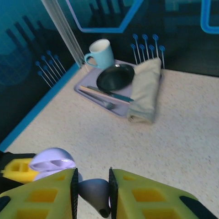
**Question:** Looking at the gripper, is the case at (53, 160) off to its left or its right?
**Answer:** left

